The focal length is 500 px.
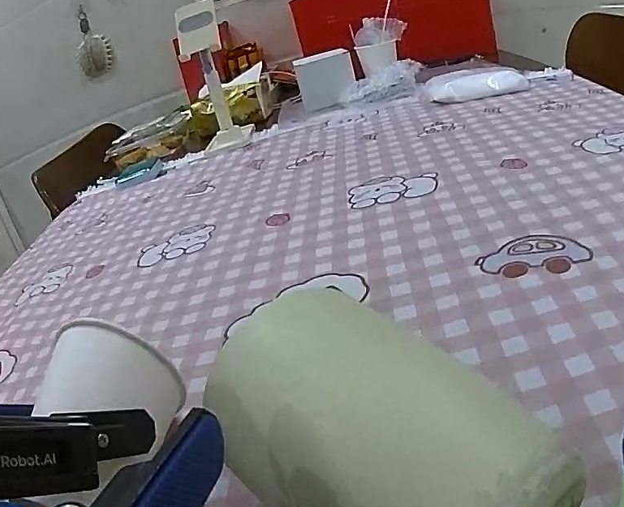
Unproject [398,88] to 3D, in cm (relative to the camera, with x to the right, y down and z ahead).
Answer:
(12.0, -24.4, 70.3)

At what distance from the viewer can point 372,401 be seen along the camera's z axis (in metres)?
0.121

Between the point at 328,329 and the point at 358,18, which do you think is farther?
the point at 358,18

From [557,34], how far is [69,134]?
4.428 feet

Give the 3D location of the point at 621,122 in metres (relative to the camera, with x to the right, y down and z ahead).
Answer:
(0.309, -0.140, 0.431)

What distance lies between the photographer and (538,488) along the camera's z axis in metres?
0.095

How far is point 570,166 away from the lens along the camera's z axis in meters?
0.371

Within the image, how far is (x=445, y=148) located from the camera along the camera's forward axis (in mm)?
480

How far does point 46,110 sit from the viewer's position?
1267 mm

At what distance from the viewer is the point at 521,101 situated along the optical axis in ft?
1.876

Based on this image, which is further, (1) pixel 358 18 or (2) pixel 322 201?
(1) pixel 358 18

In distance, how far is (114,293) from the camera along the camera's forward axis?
0.413 meters

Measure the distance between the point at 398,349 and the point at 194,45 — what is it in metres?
0.683

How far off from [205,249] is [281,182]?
0.433 ft

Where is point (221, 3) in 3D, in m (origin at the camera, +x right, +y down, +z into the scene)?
(-0.249, -0.610, 1.126)

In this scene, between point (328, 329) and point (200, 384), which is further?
point (200, 384)

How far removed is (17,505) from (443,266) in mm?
261

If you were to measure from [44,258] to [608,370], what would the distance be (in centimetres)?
61.3

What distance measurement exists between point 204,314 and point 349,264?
104 millimetres

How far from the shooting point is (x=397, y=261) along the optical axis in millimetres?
319

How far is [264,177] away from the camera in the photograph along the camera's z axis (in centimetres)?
56.0

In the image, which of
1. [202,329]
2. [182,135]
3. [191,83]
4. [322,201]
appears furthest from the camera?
[191,83]

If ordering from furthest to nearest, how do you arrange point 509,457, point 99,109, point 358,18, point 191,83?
1. point 99,109
2. point 191,83
3. point 358,18
4. point 509,457
